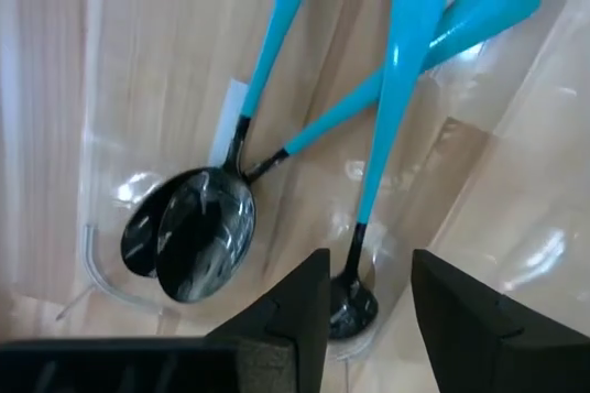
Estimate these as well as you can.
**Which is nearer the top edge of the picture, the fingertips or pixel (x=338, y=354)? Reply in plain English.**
The fingertips are nearer the top of the picture than pixel (x=338, y=354).

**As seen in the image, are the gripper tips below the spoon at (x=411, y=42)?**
Yes.

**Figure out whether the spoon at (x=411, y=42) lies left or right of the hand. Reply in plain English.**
To center on the spoon at (x=411, y=42), the arm must translate right.

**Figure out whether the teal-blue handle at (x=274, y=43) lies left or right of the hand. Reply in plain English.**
To center on the teal-blue handle at (x=274, y=43), the arm must translate left.

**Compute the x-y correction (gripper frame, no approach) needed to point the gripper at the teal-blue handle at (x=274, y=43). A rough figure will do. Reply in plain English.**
The alignment correction needed for the teal-blue handle at (x=274, y=43) in gripper coordinates is 0.03 meters to the left and 0.06 meters up.

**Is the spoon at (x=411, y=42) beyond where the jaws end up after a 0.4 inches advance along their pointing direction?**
Yes.

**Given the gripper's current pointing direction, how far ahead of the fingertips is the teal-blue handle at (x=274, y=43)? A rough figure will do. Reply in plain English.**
The axial distance from the jaws to the teal-blue handle at (x=274, y=43) is 0.04 meters.

